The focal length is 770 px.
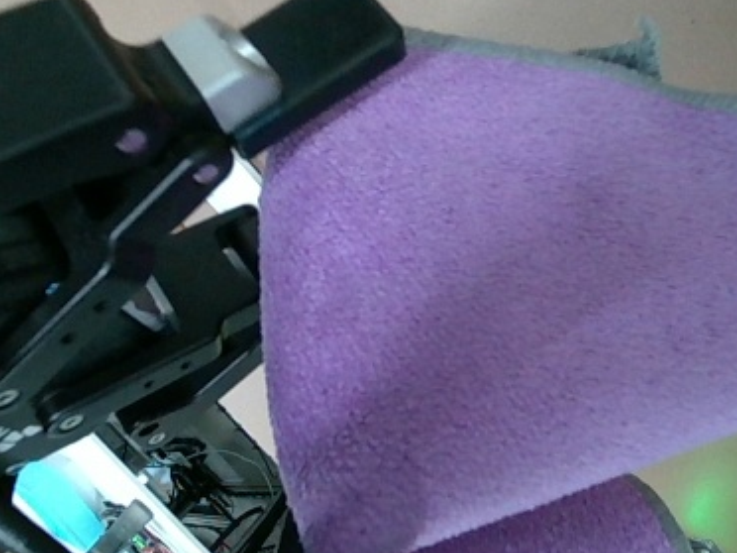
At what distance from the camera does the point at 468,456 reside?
0.433 feet

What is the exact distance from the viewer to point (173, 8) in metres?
0.693

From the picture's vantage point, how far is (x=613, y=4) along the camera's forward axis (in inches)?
17.75

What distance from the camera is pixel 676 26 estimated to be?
17.21 inches

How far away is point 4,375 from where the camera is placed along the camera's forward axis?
15.1 cm

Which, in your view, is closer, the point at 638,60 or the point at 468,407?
the point at 468,407

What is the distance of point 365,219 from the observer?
5.69 inches

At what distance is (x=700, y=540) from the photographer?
744mm

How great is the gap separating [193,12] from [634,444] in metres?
0.638

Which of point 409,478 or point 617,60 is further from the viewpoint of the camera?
point 617,60

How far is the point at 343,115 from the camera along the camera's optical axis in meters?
0.154

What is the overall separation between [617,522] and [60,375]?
134 mm

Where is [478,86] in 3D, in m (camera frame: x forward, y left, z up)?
(0.153, -0.022, 0.038)

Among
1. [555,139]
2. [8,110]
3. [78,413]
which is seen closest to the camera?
[8,110]

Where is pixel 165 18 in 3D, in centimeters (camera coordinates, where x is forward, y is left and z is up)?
(70.9, 18.8, 23.9)

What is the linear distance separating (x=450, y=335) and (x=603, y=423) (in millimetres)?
31

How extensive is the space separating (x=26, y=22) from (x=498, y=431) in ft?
0.343
